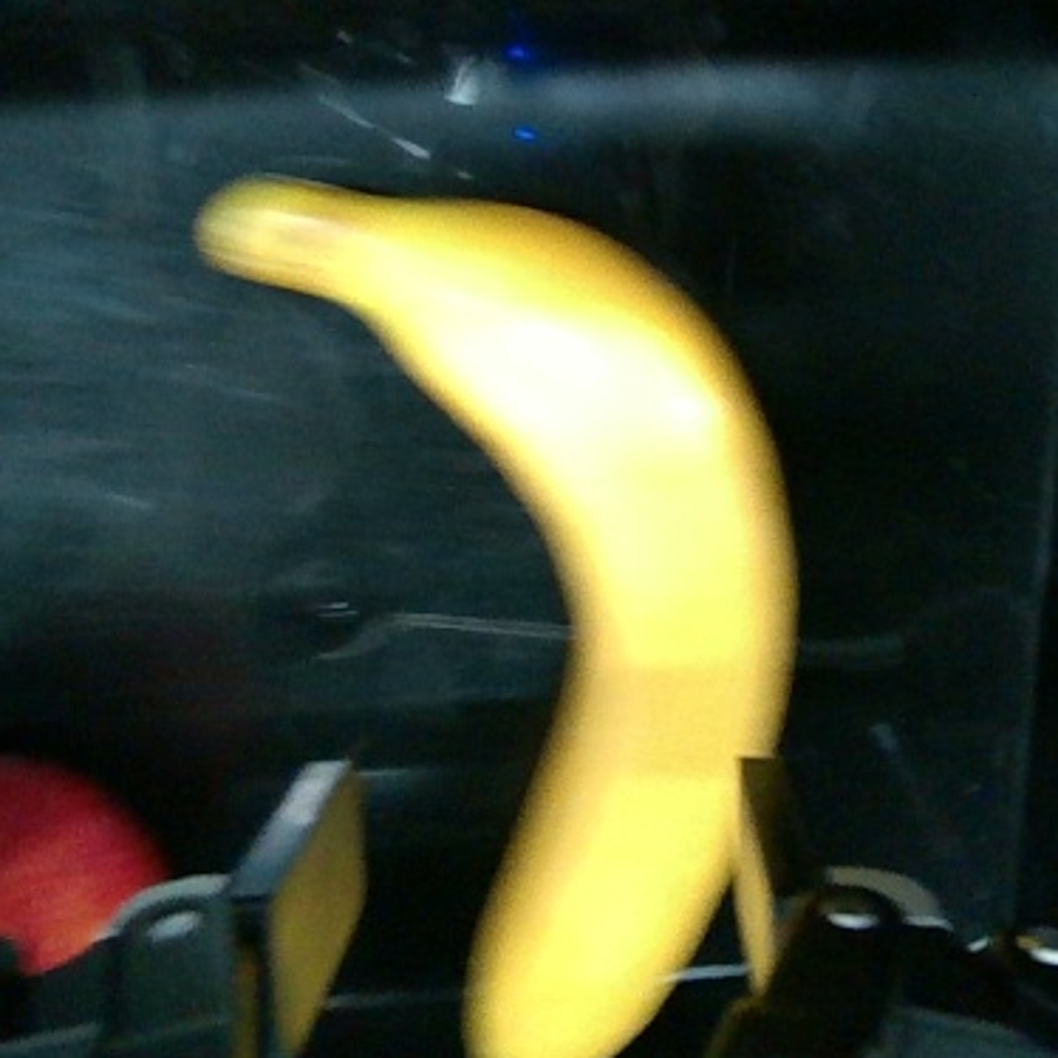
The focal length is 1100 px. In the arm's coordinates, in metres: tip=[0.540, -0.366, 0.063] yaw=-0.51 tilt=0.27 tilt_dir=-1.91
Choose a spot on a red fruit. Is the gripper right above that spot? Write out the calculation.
Red fruit: pixel (7, 847)
Going straight down, the gripper lands at: (550, 585)
Offset right in the picture ≈ -0.100 m
Offset up in the picture ≈ -0.028 m
Picture right, in the arm's axes = (cos(yaw), sin(yaw)) = (cos(-0.51), sin(-0.51)) = (0.873, -0.488)
Picture up, in the arm's axes = (-sin(yaw), cos(yaw)) = (0.488, 0.873)
Move = offset right · picture right + offset up · picture up = -0.100 · (0.873, -0.488) + (-0.028) · (0.488, 0.873) = (-0.101, 0.024) m
Target = tip + move = (0.540, -0.366) + (-0.101, 0.024) = (0.439, -0.342) m
Length of the move = √((-0.101)² + 0.024²) = 0.104 m
Lined up (within 0.02 m)? 0.104 ≥ 0.02, so no
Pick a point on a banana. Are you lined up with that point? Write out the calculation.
Banana: pixel (586, 374)
Going straight down, the gripper lands at: (550, 585)
Offset right in the picture ≈ 0.009 m
Offset up in the picture ≈ 0.060 m
Picture right, in the arm's axes = (cos(yaw), sin(yaw)) = (cos(-0.51), sin(-0.51)) = (0.873, -0.488)
Picture up, in the arm's axes = (-sin(yaw), cos(yaw)) = (0.488, 0.873)
Move = offset right · picture right + offset up · picture up = 0.009 · (0.873, -0.488) + 0.060 · (0.488, 0.873) = (0.037, 0.048) m
Target = tip + move = (0.540, -0.366) + (0.037, 0.048) = (0.577, -0.318) m
Length of the move = √(0.037² + 0.048²) = 0.061 m
Lined up (within 0.02 m)? 0.061 ≥ 0.02, so no
